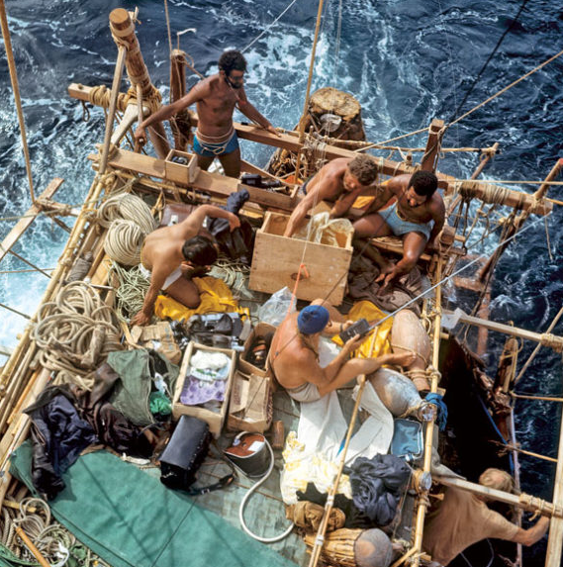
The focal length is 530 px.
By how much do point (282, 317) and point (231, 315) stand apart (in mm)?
607

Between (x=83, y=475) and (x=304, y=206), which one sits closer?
(x=83, y=475)

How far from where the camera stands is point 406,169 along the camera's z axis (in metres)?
7.32

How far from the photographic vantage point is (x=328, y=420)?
5540 mm

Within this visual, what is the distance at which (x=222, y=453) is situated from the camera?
17.7 feet

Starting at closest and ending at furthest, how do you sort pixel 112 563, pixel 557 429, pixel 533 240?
pixel 112 563
pixel 557 429
pixel 533 240

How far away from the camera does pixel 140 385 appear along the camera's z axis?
17.6ft

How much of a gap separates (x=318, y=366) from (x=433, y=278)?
9.05 ft

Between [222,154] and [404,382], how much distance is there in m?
4.50

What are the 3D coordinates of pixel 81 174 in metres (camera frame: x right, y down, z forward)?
(-5.00, -2.72, 13.20)

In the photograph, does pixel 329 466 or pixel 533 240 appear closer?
pixel 329 466

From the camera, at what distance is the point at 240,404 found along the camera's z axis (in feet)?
17.7

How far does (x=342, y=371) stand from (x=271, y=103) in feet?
36.7

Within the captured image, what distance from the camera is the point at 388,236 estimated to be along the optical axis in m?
7.14

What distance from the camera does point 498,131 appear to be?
14734 millimetres

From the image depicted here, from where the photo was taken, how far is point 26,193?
1270 cm

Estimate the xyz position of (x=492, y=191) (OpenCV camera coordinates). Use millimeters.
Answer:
(2664, -1162, 6647)

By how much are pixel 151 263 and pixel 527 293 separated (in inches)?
348

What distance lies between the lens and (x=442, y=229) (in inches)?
281

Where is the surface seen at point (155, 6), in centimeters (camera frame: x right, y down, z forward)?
(-405, -892, 1701)

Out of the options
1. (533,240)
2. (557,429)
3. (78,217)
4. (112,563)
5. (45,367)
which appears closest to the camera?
(112,563)

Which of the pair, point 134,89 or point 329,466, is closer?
point 329,466

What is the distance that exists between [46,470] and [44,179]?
32.1 ft
